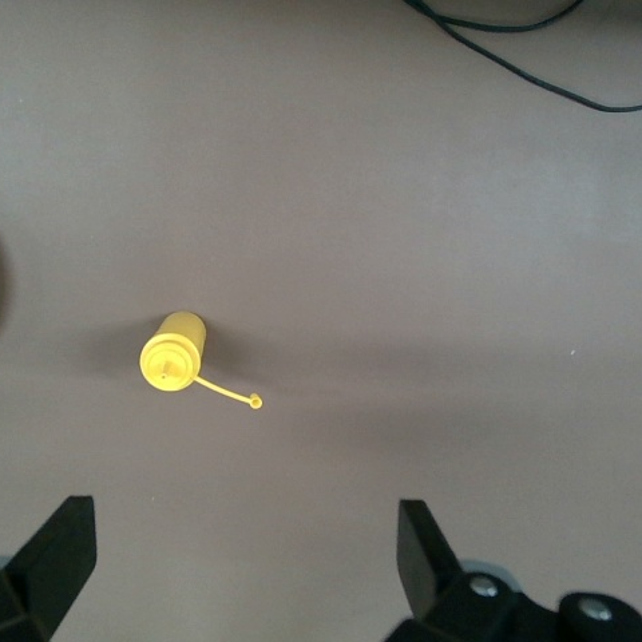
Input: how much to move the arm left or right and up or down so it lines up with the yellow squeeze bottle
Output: Left by 3.0 in / up by 0.2 in
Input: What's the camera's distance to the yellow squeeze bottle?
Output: 15.9 in
